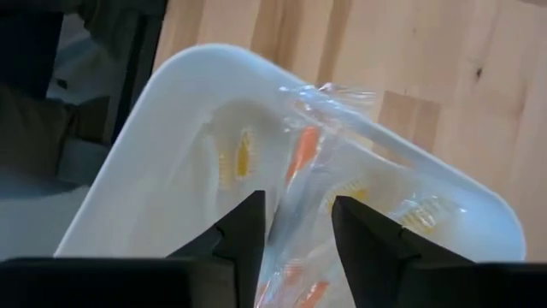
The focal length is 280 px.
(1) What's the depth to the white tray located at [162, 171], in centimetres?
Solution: around 16.4 centimetres
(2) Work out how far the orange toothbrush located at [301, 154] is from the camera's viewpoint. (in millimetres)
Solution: around 165 millimetres
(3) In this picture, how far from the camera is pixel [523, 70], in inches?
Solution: around 6.8 inches
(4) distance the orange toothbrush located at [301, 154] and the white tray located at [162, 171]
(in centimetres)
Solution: around 8.2 centimetres
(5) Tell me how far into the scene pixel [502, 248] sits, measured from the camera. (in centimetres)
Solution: around 17.4 centimetres
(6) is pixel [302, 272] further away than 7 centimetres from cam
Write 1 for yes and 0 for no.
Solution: 1
